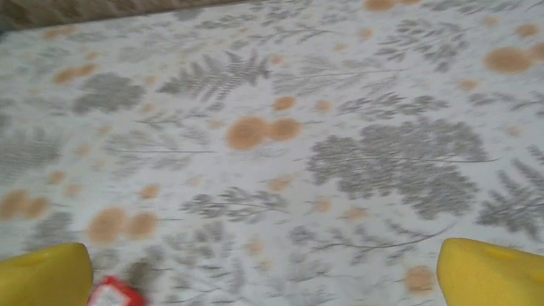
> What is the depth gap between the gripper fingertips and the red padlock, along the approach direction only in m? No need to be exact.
0.12 m
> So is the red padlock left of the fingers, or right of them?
Left
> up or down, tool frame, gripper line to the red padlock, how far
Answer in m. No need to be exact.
Down: 0.17 m
